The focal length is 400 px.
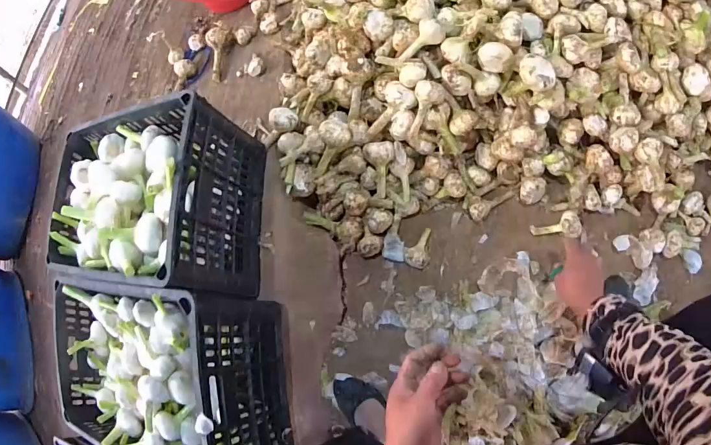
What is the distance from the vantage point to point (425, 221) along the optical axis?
72.3 centimetres

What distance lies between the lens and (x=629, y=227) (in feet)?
1.965

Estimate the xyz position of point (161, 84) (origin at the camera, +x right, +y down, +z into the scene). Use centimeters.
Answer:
(-49.0, -30.3, 84.7)

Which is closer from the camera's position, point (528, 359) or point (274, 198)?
point (528, 359)

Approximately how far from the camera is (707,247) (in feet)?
1.805

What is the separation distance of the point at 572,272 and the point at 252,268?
19.58 inches

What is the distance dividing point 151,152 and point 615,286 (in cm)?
81.1

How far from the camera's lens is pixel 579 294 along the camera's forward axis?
0.453 metres

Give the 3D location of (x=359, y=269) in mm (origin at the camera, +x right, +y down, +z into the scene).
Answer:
(7, 87, 750)

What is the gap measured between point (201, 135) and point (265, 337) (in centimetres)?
31.1

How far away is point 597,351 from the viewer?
404mm

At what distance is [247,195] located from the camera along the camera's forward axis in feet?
2.215

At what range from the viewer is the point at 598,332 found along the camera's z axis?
396 mm

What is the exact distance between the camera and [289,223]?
68.2cm

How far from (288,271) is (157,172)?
0.880 feet

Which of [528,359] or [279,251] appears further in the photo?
[279,251]

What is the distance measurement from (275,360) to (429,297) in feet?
0.940

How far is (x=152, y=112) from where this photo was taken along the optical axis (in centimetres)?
56.6

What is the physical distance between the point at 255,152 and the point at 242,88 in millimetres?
169

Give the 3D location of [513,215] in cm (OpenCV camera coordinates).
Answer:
(28.2, -0.8, 67.8)
